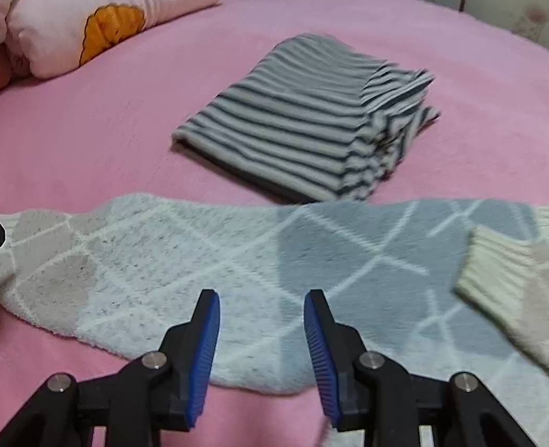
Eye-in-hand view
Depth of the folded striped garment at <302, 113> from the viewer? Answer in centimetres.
32.8 cm
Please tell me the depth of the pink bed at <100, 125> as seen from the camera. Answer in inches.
14.8 in
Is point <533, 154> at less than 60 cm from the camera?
yes
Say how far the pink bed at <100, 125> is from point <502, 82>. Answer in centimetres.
75.4 cm
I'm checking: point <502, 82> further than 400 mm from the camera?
yes
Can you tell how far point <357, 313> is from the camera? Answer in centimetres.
21.4 cm
